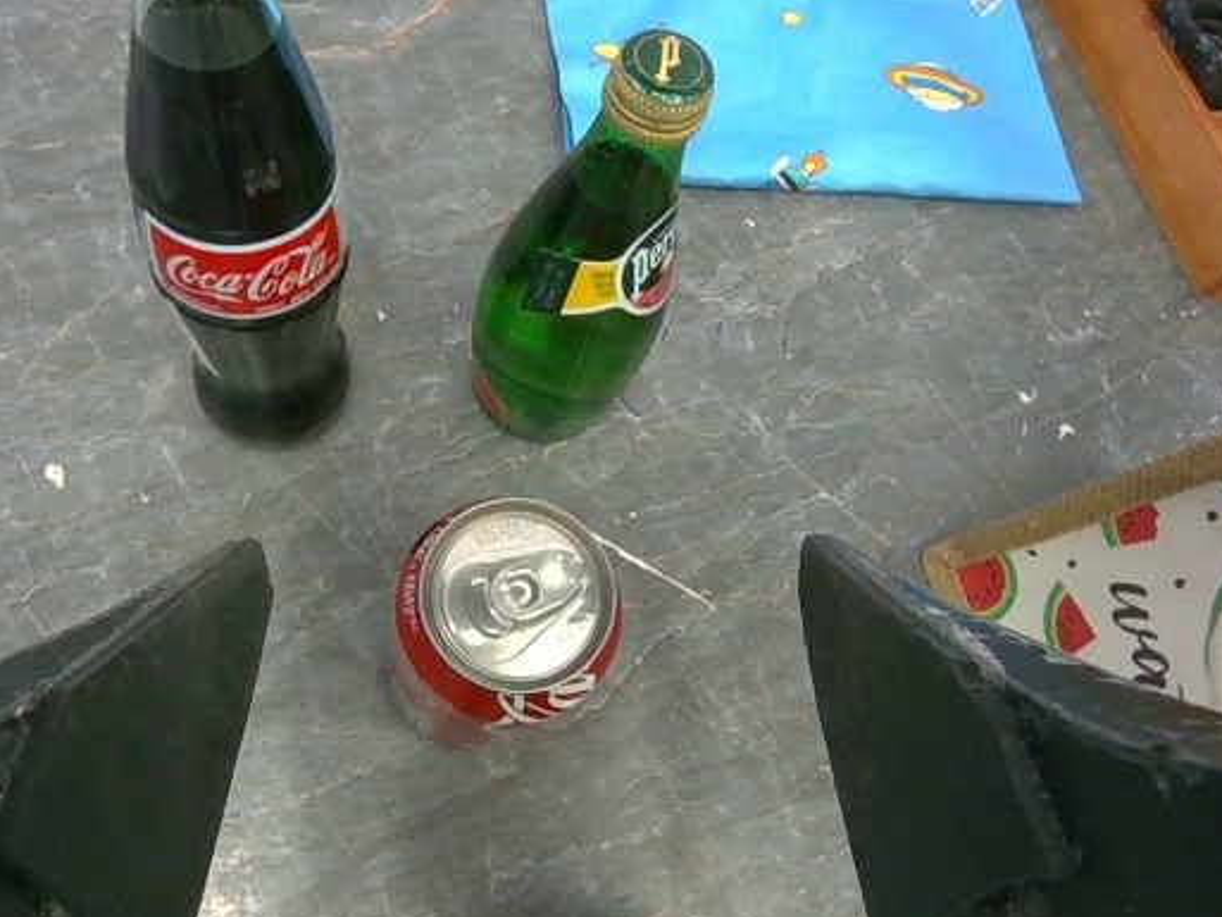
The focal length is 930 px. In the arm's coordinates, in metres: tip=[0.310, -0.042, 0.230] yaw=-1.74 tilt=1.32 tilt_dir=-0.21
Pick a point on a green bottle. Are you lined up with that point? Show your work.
Green bottle: pixel (587, 258)
Spot straight below the gripper: (465, 676)
Offset right in the picture ≈ 0.032 m
Offset up in the picture ≈ 0.125 m
Picture right, in the arm's axes = (cos(yaw), sin(yaw)) = (cos(-1.74), sin(-1.74)) = (-0.168, -0.986)
Picture up, in the arm's axes = (-sin(yaw), cos(yaw)) = (0.986, -0.168)
Move = offset right · picture right + offset up · picture up = 0.032 · (-0.168, -0.986) + 0.125 · (0.986, -0.168) = (0.118, -0.053) m
New position = tip + move = (0.310, -0.042) + (0.118, -0.053) = (0.428, -0.095) m
Distance to move = √(0.118² + (-0.053)²) = 0.129 m
Lined up (within 0.02 m)? 0.129 ≥ 0.02, so no
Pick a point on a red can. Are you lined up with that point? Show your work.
Red can: pixel (508, 622)
Spot straight below the gripper: (465, 676)
Offset right in the picture ≈ 0.011 m
Offset up in the picture ≈ 0.014 m
Picture right, in the arm's axes = (cos(yaw), sin(yaw)) = (cos(-1.74), sin(-1.74)) = (-0.168, -0.986)
Picture up, in the arm's axes = (-sin(yaw), cos(yaw)) = (0.986, -0.168)
Move = offset right · picture right + offset up · picture up = 0.011 · (-0.168, -0.986) + 0.014 · (0.986, -0.168) = (0.012, -0.013) m
New position = tip + move = (0.310, -0.042) + (0.012, -0.013) = (0.322, -0.055) m
Distance to move = √(0.012² + (-0.013)²) = 0.018 m
Lined up (within 0.02 m)? 0.018 < 0.02, so yes
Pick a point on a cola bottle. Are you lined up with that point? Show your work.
Cola bottle: pixel (244, 222)
Spot straight below the gripper: (465, 676)
Offset right in the picture ≈ -0.065 m
Offset up in the picture ≈ 0.105 m
Picture right, in the arm's axes = (cos(yaw), sin(yaw)) = (cos(-1.74), sin(-1.74)) = (-0.168, -0.986)
Picture up, in the arm's axes = (-sin(yaw), cos(yaw)) = (0.986, -0.168)
Move = offset right · picture right + offset up · picture up = -0.065 · (-0.168, -0.986) + 0.105 · (0.986, -0.168) = (0.114, 0.046) m
New position = tip + move = (0.310, -0.042) + (0.114, 0.046) = (0.424, 0.004) m
Distance to move = √(0.114² + 0.046²) = 0.123 m
Lined up (within 0.02 m)? 0.123 ≥ 0.02, so no
